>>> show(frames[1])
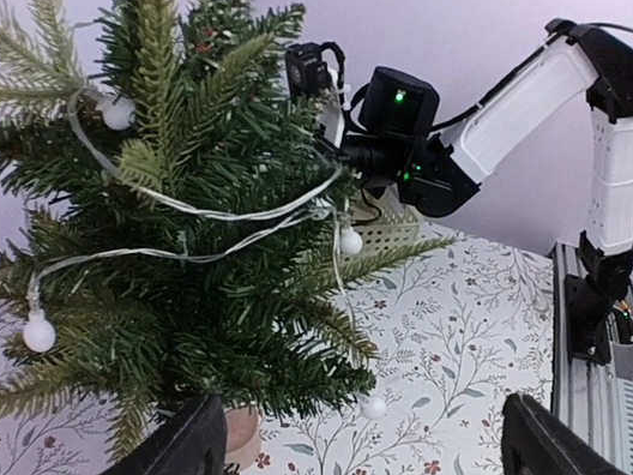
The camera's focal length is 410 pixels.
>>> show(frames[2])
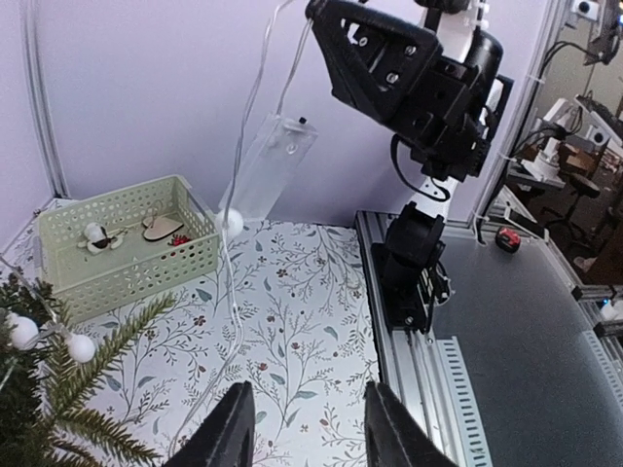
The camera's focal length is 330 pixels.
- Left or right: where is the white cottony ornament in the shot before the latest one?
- Left
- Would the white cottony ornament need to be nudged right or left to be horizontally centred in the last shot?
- Right
